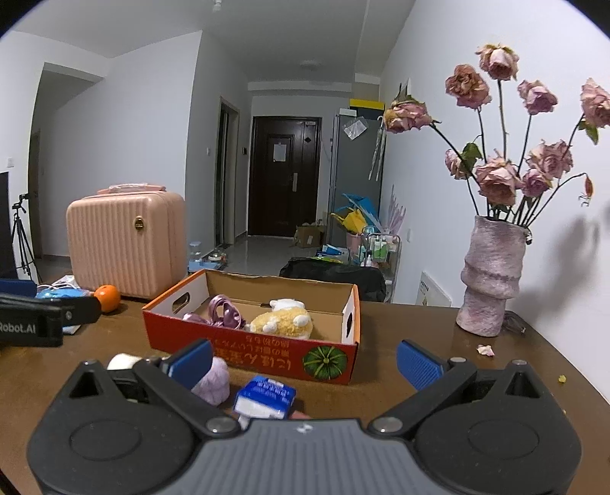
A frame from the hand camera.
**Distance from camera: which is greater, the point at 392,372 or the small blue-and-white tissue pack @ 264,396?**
The point at 392,372

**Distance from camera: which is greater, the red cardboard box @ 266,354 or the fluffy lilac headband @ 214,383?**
The red cardboard box

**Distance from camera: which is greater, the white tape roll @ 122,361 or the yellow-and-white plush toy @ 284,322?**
The yellow-and-white plush toy

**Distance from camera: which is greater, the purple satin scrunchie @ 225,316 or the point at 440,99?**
The point at 440,99

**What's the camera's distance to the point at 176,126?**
Around 2338 mm

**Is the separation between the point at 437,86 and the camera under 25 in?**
No

